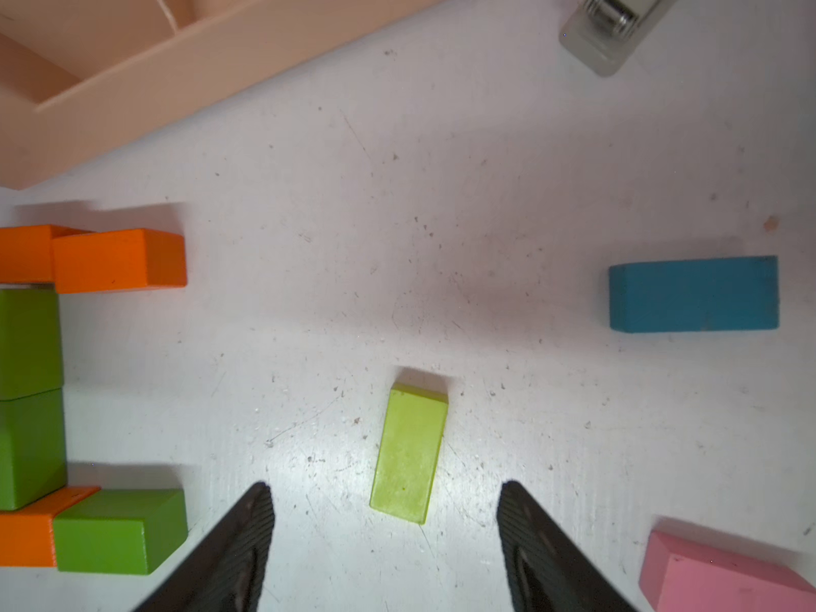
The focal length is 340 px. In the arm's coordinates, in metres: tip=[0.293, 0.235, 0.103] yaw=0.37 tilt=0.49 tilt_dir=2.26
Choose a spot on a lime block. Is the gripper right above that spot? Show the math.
Lime block: at (409, 456)
Spot straight below the gripper: (419, 413)
Offset right in the image: about -0.005 m
Offset up in the image: about -0.021 m
Image right, in the arm's axes = (cos(yaw), sin(yaw)) = (cos(0.37), sin(0.37)) = (0.932, 0.362)
Image up, in the arm's axes = (-sin(yaw), cos(yaw)) = (-0.362, 0.932)
Move = offset right * image right + offset up * image up = -0.005 * (0.932, 0.362) + (-0.021) * (-0.362, 0.932) = (0.003, -0.021) m
Goal = tip + move = (0.293, 0.235) + (0.003, -0.021) = (0.296, 0.214) m
Length of the move = sqrt(0.003^2 + (-0.021)^2) = 0.021 m
Lined up (within 0.02 m)? 0.021 >= 0.02, so no
